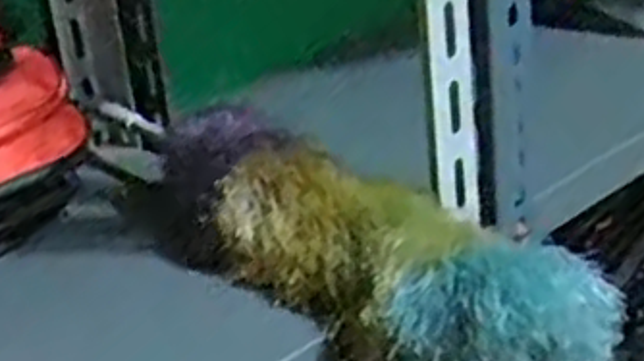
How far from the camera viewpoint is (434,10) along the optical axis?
684 millimetres

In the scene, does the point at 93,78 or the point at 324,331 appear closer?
the point at 324,331

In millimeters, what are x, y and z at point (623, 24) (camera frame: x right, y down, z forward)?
(293, -152, 1151)

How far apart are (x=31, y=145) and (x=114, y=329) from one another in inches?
5.52

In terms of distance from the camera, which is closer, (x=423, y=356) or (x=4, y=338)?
(x=423, y=356)

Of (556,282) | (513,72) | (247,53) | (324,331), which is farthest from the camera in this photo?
(247,53)

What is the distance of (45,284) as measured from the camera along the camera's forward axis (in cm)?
78.0

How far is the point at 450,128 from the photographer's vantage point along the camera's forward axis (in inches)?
28.41

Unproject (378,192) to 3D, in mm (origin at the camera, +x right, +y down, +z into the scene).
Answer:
(34, 7, 693)

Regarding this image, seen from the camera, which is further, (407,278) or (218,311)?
(218,311)

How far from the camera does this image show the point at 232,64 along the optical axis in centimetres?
99.7

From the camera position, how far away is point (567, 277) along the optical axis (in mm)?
618

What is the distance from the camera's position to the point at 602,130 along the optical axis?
5.121 ft

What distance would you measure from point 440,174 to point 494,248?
0.108 metres

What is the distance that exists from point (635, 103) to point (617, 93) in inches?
1.09

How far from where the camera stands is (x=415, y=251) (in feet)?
2.143

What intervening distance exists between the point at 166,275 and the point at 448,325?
8.52 inches

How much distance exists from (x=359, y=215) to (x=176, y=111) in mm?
409

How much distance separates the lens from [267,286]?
716mm

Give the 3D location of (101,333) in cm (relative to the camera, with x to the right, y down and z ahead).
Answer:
(-14.8, 10.2, 76.8)

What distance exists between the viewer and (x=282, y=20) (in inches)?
37.08

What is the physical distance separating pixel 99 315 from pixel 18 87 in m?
0.166

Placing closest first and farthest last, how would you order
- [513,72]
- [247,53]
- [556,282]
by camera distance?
[556,282], [513,72], [247,53]
